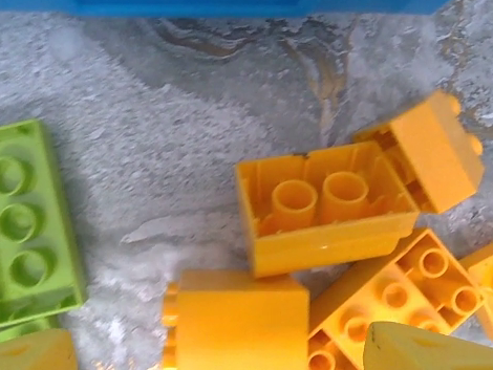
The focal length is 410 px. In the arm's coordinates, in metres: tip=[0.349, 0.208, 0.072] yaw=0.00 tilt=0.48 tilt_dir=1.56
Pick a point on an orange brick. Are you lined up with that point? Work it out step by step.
Orange brick: at (240, 347)
Spot straight below the gripper: (219, 318)
Offset right in the picture ≈ 0.006 m
Offset up in the picture ≈ -0.009 m
Picture right, in the arm's axes = (cos(yaw), sin(yaw)) = (cos(0.00), sin(0.00)) = (1.000, 0.000)
Picture up, in the arm's axes = (-sin(yaw), cos(yaw)) = (0.000, 1.000)
Move = offset right × picture right + offset up × picture up = 0.006 × (1.000, 0.000) + (-0.009) × (0.000, 1.000) = (0.006, -0.009) m
Goal = tip + move = (0.349, 0.208) + (0.006, -0.009) = (0.355, 0.199) m
Distance to move = √(0.006² + (-0.009)²) = 0.011 m
Lined up (within 0.02 m)? 0.011 < 0.02, so yes
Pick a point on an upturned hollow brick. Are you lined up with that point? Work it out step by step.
Upturned hollow brick: at (324, 205)
Spot straight below the gripper: (219, 318)
Offset right in the picture ≈ 0.033 m
Offset up in the picture ≈ 0.031 m
Picture right, in the arm's axes = (cos(yaw), sin(yaw)) = (cos(0.00), sin(0.00)) = (1.000, 0.000)
Picture up, in the arm's axes = (-sin(yaw), cos(yaw)) = (0.000, 1.000)
Move = offset right × picture right + offset up × picture up = 0.033 × (1.000, 0.000) + 0.031 × (0.000, 1.000) = (0.033, 0.031) m
Goal = tip + move = (0.349, 0.208) + (0.033, 0.031) = (0.382, 0.239) m
Distance to move = √(0.033² + 0.031²) = 0.045 m
Lined up (within 0.02 m)? 0.045 ≥ 0.02, so no
